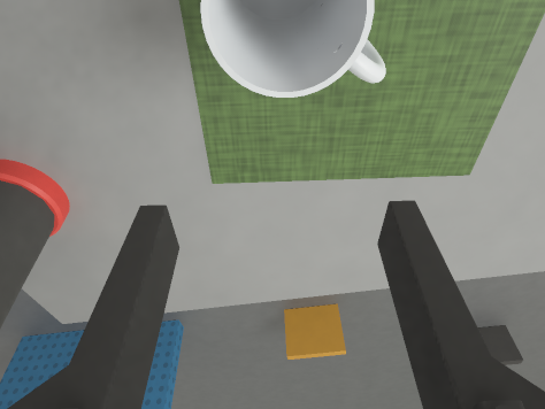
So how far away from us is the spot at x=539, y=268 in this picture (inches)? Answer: Looks like 18.4 in.
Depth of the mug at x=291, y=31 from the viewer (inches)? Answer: The camera is 8.8 in from the mug at x=291, y=31.
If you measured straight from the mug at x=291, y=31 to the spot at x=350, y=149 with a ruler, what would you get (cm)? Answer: approx 13.1 cm
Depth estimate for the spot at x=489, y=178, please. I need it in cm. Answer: About 35.5 cm.
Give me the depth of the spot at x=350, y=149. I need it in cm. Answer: Its depth is about 32.5 cm.
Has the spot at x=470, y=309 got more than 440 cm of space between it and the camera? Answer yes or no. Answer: no
